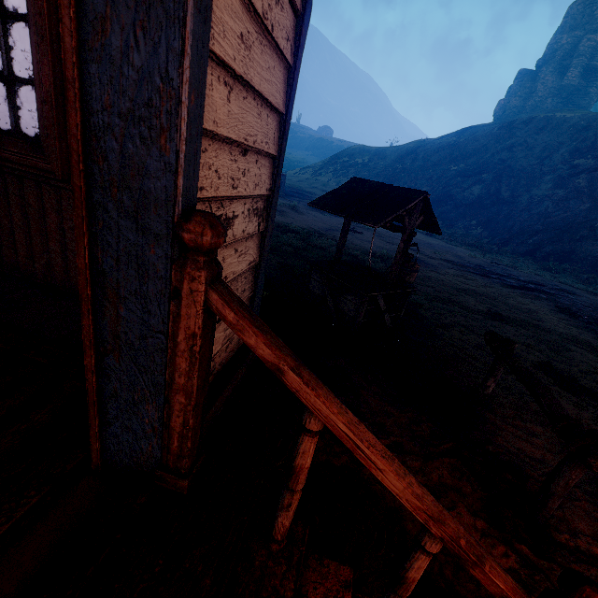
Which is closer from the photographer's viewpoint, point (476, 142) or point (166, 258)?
point (166, 258)

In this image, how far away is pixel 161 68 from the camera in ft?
2.14

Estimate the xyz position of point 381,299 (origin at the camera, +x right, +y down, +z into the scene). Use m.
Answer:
(1.35, 0.01, 4.88)

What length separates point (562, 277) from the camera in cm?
1655

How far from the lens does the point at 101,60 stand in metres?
0.67

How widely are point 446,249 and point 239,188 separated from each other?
18.0 metres

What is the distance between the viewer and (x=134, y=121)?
0.71 m

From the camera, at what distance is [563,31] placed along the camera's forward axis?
133 ft

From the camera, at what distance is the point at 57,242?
7.32 ft

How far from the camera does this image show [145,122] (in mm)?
700

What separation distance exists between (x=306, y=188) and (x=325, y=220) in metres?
19.5

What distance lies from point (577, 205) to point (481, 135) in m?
19.7

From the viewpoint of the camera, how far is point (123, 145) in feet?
2.39

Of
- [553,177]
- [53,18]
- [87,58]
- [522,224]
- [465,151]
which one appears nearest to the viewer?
[87,58]

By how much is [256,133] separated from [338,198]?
147 inches

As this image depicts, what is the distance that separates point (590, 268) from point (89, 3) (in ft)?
80.1

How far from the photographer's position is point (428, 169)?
117 ft

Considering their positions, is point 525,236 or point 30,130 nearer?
point 30,130

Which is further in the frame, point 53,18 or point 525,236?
point 525,236

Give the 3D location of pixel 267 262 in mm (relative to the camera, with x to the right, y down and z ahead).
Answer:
(-785, -926, 7500)

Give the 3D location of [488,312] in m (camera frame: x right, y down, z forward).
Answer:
(4.73, 0.34, 7.47)

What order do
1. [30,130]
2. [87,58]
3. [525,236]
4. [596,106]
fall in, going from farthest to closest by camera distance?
[596,106], [525,236], [30,130], [87,58]

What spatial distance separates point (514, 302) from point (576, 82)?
51.8 meters
